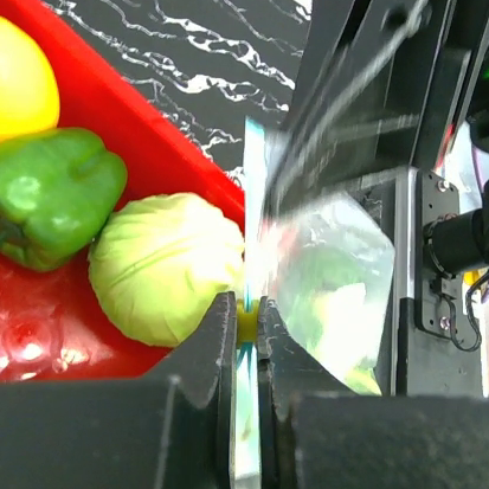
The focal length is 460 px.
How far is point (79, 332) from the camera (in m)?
0.31
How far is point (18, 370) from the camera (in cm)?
28.2
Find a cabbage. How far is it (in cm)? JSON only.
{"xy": [167, 252], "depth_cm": 26.3}
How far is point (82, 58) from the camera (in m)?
0.28
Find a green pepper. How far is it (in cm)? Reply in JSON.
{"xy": [42, 193], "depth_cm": 24.9}
